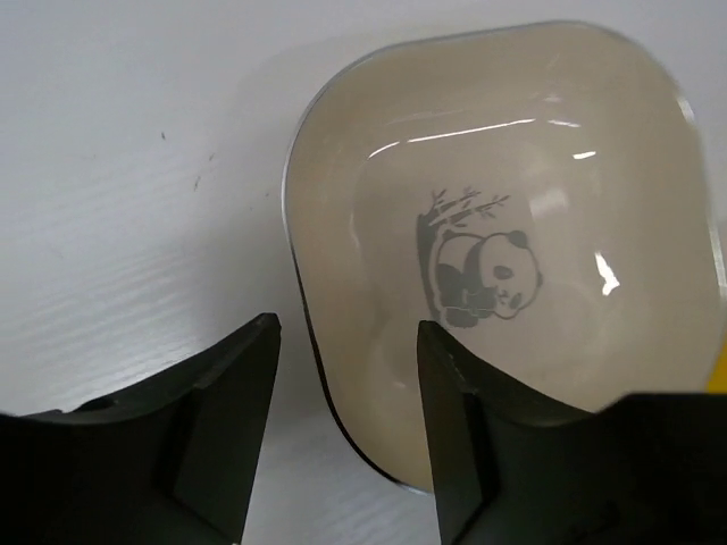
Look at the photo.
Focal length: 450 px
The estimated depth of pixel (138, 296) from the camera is 15.3 cm.
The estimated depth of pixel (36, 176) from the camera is 14.7 cm.
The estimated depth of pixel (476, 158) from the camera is 17.3 cm.
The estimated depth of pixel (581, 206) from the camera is 18.1 cm.
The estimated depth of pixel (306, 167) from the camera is 15.8 cm.
